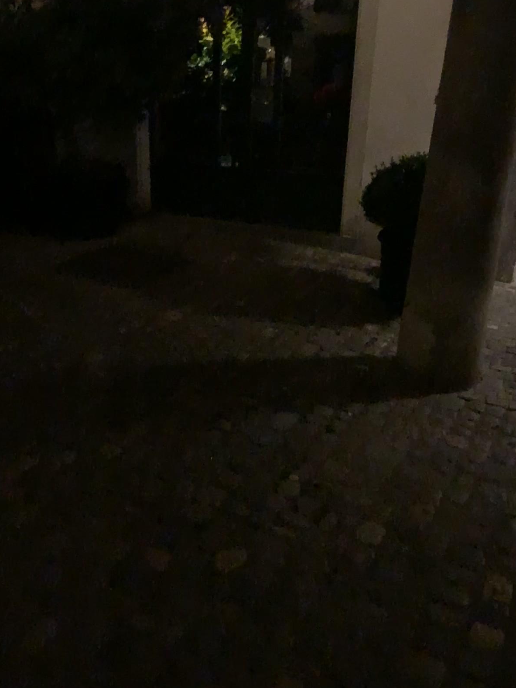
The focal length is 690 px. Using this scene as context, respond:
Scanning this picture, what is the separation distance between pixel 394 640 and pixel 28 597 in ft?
3.34

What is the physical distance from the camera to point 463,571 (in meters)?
2.20

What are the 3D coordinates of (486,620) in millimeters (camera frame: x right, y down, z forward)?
(648, 784, 2009)

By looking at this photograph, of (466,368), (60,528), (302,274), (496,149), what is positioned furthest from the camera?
(302,274)

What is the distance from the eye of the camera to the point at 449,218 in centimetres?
314

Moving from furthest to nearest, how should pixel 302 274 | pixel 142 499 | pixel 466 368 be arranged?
1. pixel 302 274
2. pixel 466 368
3. pixel 142 499

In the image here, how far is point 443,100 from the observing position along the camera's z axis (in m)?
3.06

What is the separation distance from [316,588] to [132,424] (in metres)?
1.14

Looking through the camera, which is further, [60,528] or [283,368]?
[283,368]

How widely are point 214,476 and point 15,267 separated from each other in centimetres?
278

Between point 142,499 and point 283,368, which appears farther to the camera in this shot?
point 283,368

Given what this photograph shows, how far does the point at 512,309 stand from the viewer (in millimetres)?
4566

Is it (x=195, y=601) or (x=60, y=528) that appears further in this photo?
(x=60, y=528)

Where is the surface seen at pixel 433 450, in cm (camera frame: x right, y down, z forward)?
(73, 44, 290)

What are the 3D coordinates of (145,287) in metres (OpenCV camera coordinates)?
(-0.73, -0.37, 4.50)

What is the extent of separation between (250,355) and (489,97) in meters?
1.68

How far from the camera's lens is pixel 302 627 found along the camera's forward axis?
1.95 m

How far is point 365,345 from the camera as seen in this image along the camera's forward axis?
3869mm

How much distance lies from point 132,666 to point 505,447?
1827mm

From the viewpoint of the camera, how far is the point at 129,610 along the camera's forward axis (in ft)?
6.38

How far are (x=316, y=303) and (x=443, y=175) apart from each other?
1.49 metres

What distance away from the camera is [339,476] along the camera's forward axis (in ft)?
8.74

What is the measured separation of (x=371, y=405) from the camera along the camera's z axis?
3273mm
